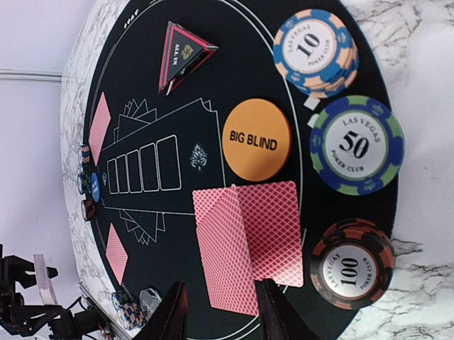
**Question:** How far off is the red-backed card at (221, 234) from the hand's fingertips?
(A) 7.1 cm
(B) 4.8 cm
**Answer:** (A)

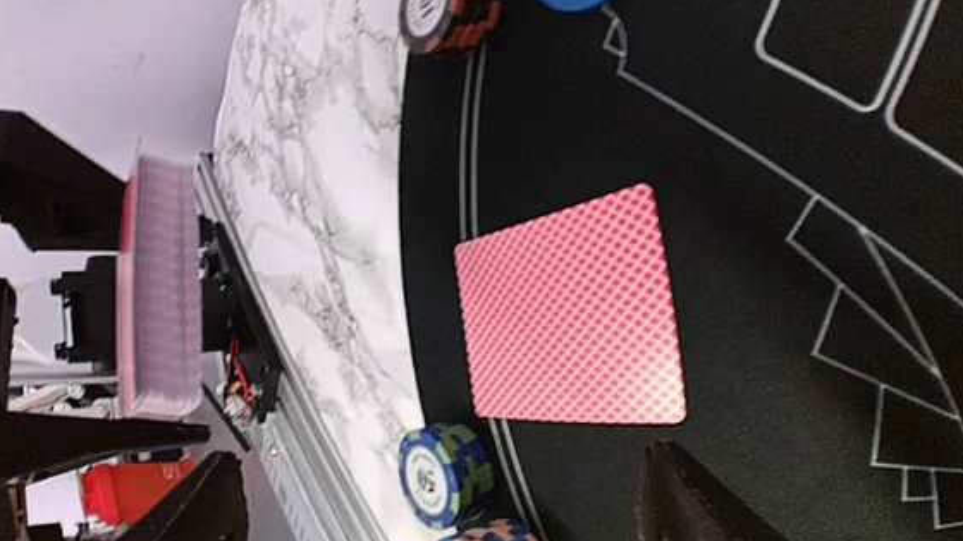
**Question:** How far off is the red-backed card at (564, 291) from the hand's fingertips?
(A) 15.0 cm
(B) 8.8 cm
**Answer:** (B)

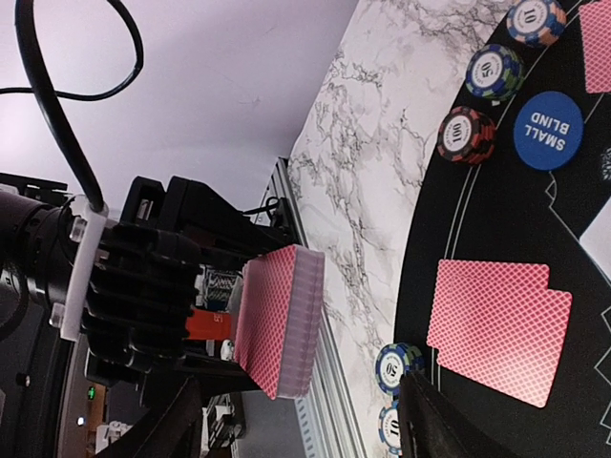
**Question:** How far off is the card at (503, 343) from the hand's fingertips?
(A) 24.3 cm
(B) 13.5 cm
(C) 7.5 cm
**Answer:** (B)

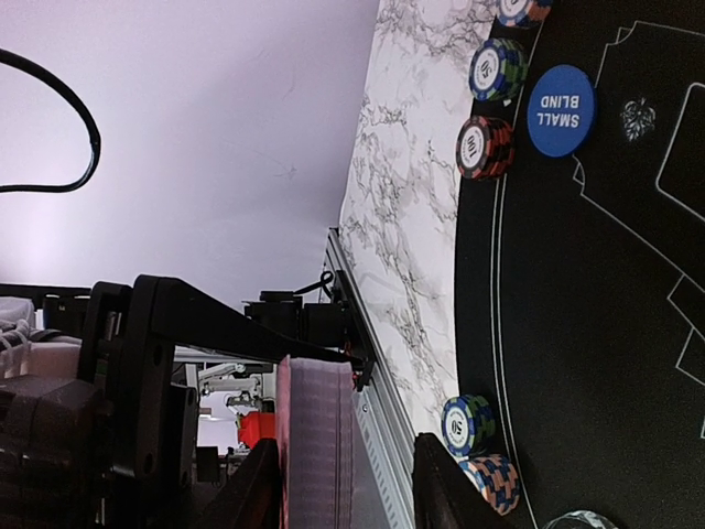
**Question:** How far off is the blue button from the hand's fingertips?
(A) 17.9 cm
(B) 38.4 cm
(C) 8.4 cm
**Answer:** (A)

